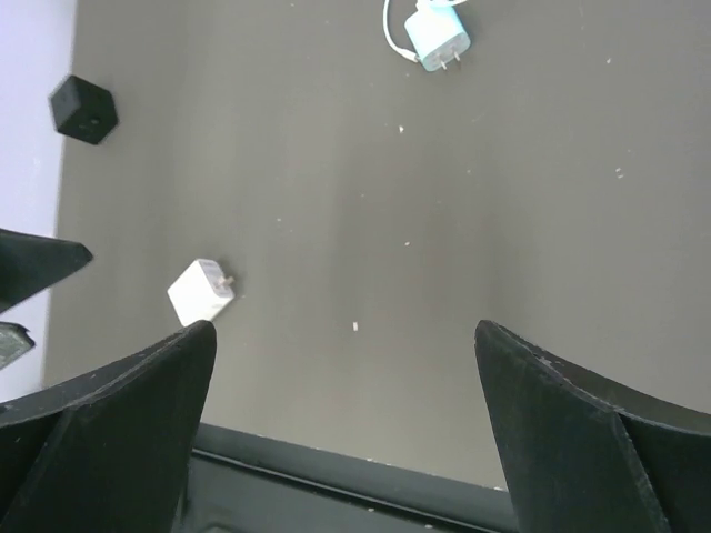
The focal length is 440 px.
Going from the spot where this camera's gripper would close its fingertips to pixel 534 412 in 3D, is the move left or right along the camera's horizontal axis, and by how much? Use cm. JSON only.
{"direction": "right", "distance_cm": 4.6}

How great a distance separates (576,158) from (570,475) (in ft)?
0.983

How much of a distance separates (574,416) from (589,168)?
0.958 ft

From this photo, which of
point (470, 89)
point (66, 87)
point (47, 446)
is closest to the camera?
point (47, 446)

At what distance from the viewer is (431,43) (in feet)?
1.196

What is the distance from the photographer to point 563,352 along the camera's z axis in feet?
1.048

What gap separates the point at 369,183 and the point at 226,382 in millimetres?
265

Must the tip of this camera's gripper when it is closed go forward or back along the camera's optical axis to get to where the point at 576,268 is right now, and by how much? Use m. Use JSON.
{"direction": "forward", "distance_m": 0.172}

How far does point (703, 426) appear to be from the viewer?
0.066 meters

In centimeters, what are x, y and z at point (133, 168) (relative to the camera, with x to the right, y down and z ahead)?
(-30.5, -14.0, 59.4)

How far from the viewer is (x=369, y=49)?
0.427 metres

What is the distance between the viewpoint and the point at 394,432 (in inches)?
14.86

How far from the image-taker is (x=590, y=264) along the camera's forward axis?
0.316 metres

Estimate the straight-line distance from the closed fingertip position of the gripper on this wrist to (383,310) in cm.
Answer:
24.6

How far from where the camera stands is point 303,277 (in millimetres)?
439

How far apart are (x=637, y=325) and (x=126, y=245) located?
58.6cm

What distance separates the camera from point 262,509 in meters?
0.433

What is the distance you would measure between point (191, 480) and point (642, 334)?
46.7cm

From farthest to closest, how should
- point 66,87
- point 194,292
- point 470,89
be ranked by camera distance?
point 66,87 → point 194,292 → point 470,89

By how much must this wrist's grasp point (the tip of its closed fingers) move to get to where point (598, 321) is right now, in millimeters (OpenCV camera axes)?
(178, 17, 162)

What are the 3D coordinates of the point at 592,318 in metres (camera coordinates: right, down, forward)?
(0.172, 0.035, 0.312)

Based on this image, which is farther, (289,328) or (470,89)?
(289,328)

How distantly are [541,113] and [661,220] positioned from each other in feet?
0.390

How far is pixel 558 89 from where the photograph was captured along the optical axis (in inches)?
13.30

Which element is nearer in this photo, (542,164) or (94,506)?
(94,506)

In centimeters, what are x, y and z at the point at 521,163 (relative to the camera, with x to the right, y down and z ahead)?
(13.3, -8.5, 34.7)

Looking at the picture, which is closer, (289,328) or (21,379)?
(289,328)
